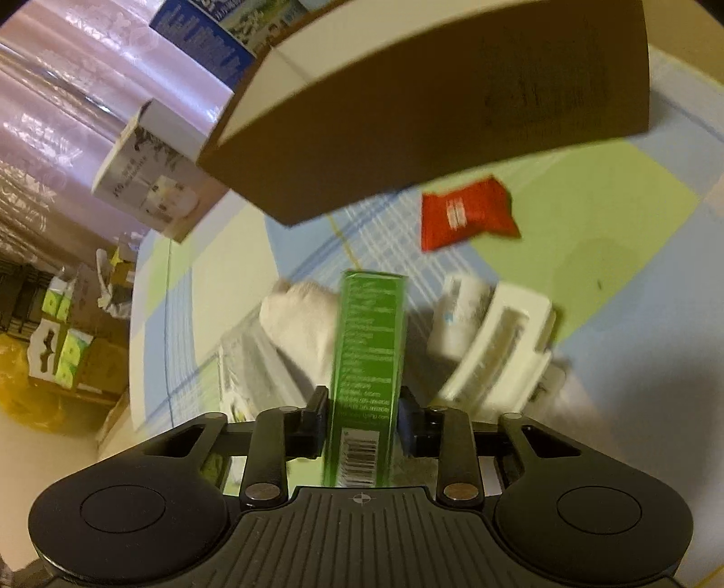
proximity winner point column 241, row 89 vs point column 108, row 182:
point column 241, row 89
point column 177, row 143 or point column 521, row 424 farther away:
point column 177, row 143
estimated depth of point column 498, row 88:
6.2 inches
